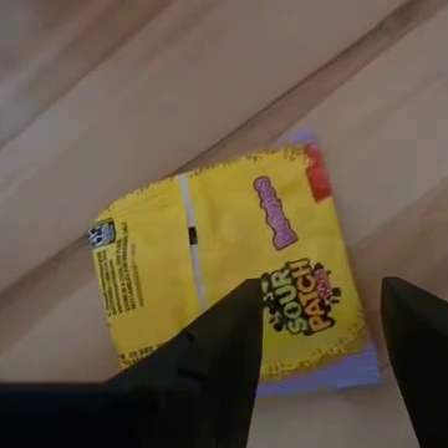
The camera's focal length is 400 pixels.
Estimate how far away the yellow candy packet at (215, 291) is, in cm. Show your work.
Actual size ≈ 8.1 cm
Opposite edges: (108, 320), (347, 257)
Apparent size = √((347 - 108)² + (320 - 257)²) = 247 px
Distance from the camera = focal length × actual size / apparent size = 400 × 8.1 / 247 = 13.1 cm
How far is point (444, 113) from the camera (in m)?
0.124
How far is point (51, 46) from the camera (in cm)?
15.9
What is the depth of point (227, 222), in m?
0.129
